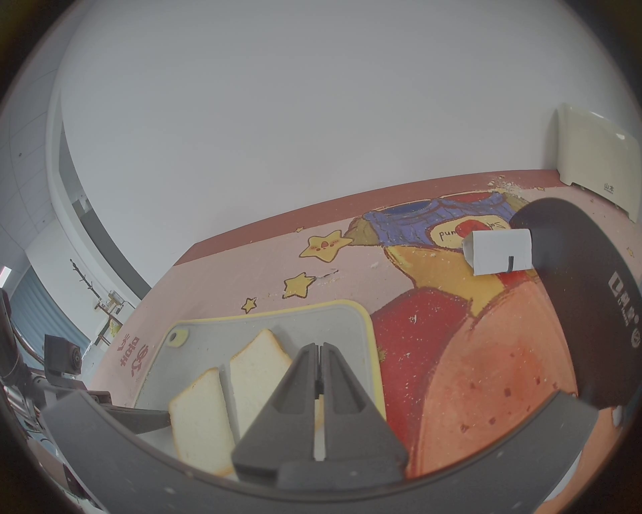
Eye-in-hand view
please estimate depth for point (435, 133)
Give it in inches.
Answer: 8.7
Depth reading at point (212, 241) in inches?
Answer: 17.0
Determine whether point (449, 394) is positioned at a distance of less than 1.3 inches from the camera. Reply YES or NO.
Answer: NO.
